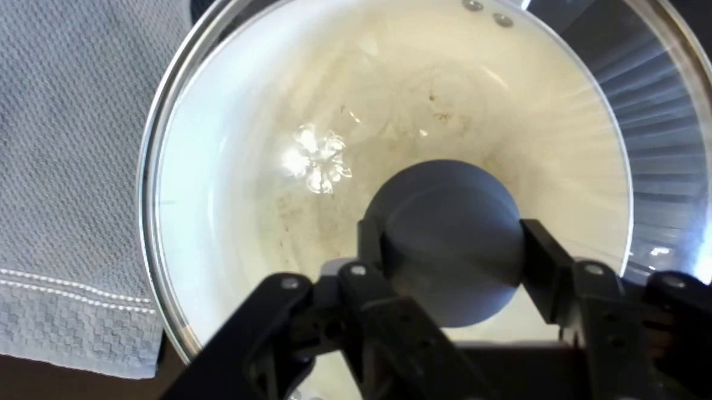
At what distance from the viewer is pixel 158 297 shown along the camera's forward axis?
21.2cm

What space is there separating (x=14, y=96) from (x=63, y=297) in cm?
14.3

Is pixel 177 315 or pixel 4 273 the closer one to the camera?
pixel 177 315

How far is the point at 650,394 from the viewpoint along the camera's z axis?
0.071m

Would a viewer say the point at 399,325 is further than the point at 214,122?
No

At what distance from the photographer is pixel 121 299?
1.058ft

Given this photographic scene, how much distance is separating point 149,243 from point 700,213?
0.828 feet

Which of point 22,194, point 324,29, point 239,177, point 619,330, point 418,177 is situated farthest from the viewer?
point 22,194

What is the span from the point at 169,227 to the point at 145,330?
157mm

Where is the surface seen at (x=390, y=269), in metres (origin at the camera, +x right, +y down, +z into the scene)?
(0.012, 0.024, 0.153)

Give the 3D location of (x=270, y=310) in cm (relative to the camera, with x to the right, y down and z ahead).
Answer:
(-2.0, 2.6, 10.6)

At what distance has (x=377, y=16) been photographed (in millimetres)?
196

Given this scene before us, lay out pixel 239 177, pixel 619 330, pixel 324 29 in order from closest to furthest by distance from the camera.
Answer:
pixel 619 330 → pixel 324 29 → pixel 239 177

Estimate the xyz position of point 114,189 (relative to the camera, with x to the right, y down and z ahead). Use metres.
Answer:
(-0.168, -0.007, 0.314)

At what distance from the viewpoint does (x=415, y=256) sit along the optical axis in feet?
0.492

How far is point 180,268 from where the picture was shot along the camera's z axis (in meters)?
0.214

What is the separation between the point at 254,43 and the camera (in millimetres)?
196

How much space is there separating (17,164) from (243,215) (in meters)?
0.201

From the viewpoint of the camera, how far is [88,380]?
1.101 feet

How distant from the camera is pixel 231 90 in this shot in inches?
8.02

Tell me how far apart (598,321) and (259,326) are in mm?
75

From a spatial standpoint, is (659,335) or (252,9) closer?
(659,335)

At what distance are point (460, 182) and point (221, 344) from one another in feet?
0.342
